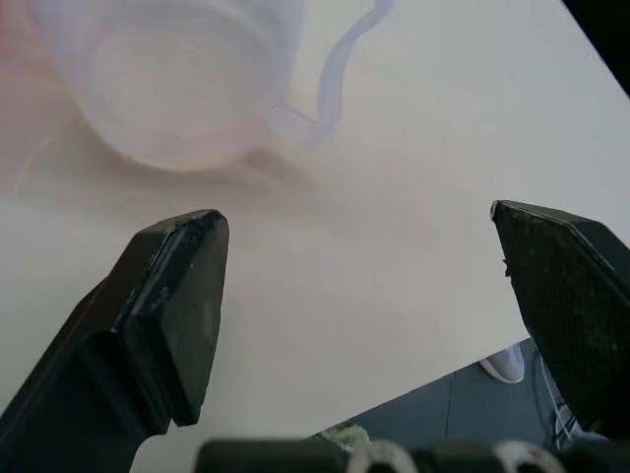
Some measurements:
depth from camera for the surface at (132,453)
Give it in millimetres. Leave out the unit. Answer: 62
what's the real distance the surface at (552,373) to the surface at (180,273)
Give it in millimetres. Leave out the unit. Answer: 71
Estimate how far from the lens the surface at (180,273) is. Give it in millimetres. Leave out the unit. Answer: 66
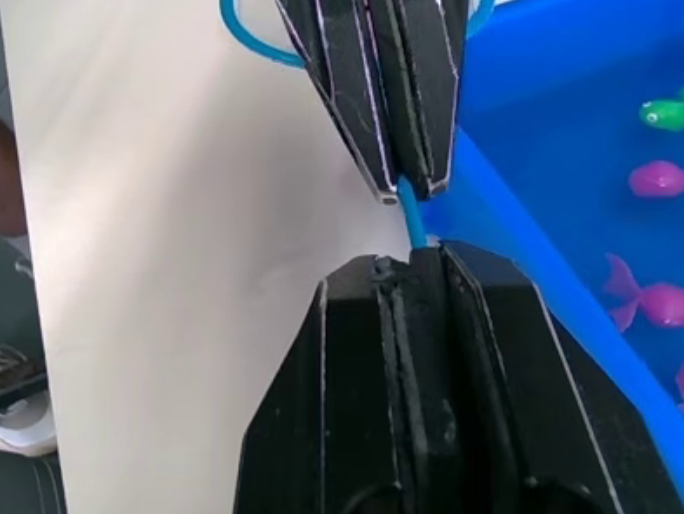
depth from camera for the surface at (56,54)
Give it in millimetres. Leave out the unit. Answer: 435
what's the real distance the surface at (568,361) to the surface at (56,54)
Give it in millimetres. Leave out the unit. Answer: 443
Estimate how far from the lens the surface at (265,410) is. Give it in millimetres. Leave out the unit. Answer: 66
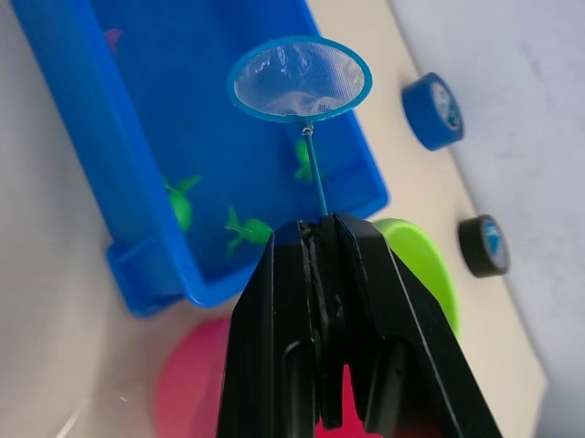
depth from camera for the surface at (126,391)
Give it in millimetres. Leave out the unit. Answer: 197
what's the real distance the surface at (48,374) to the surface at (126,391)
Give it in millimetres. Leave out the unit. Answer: 40
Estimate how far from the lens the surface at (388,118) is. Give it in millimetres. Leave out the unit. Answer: 504
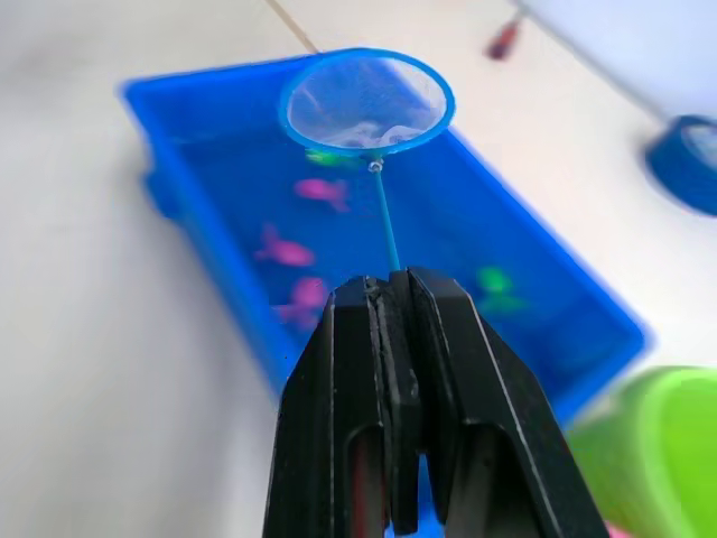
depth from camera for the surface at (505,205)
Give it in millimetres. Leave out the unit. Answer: 283
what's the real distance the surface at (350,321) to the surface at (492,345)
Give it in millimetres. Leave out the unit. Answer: 22
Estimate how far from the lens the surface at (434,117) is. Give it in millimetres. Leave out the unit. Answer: 194
